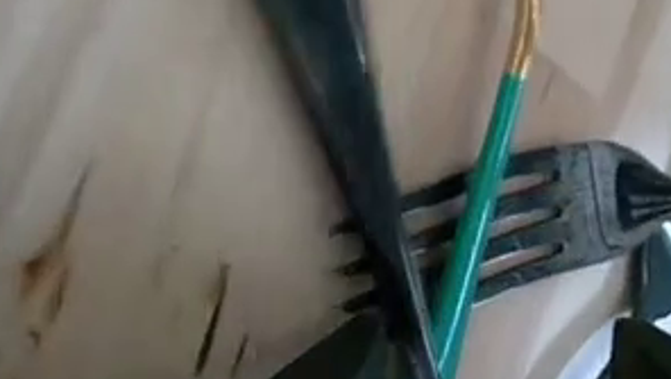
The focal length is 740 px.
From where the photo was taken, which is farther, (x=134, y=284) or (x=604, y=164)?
(x=604, y=164)

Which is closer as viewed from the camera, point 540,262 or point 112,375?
point 112,375

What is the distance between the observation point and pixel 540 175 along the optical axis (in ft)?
0.423

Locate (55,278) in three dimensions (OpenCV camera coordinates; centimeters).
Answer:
(-3.2, 1.0, 9.0)

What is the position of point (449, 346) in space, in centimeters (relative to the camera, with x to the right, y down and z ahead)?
(1.8, 2.5, 11.4)

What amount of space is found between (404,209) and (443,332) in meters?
0.020

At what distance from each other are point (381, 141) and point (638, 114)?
70mm

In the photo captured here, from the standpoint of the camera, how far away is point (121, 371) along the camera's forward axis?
0.312 feet

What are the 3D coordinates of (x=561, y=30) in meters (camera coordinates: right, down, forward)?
(0.041, -0.029, 0.130)

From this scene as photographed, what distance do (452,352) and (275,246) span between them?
0.109ft

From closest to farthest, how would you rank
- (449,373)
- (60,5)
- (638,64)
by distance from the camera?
(60,5) < (449,373) < (638,64)

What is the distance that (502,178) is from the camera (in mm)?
118

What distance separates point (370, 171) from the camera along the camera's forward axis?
0.105m

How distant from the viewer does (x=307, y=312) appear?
0.357 feet

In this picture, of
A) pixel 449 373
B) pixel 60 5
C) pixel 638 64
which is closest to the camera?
pixel 60 5

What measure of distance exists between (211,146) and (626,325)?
2.37 inches

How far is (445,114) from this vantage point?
118 mm

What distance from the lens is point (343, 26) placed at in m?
0.101

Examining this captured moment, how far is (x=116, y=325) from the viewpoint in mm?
94

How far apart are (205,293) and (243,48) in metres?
0.032

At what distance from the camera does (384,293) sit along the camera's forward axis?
0.110 m
